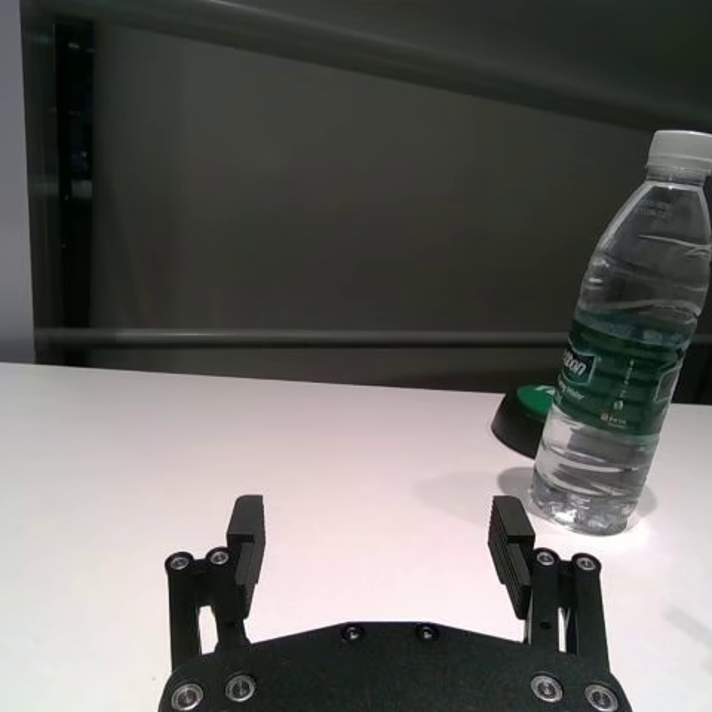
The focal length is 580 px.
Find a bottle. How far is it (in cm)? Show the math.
Position in the image: (628, 358)
Edges: (566, 524), (695, 134)
Apparent size = sqrt((695 - 566)**2 + (524 - 134)**2) = 411 px
True size ~ 20.9 cm
Depth = focal length * true size / apparent size = 580 * 20.9 / 411 = 29.5 cm
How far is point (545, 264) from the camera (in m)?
1.055
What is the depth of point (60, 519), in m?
0.276
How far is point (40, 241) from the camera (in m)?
0.485
